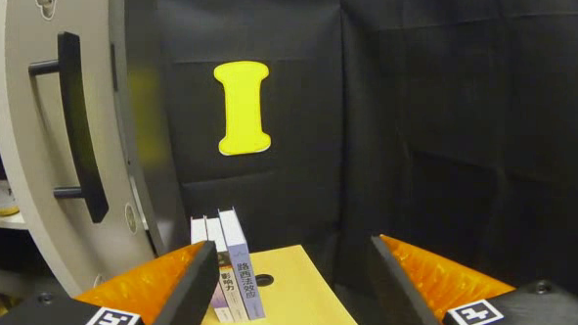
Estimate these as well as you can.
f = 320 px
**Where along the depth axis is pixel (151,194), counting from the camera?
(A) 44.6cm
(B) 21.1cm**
(A) 44.6cm

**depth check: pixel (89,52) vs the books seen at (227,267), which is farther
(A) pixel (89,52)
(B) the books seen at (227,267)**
(B) the books seen at (227,267)

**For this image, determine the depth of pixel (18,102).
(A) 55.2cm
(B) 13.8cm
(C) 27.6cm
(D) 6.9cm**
(B) 13.8cm

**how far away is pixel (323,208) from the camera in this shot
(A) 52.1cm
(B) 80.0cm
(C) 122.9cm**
(C) 122.9cm

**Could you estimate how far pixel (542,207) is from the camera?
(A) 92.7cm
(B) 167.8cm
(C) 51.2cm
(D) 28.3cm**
(C) 51.2cm

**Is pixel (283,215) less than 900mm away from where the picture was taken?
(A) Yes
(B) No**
(B) No

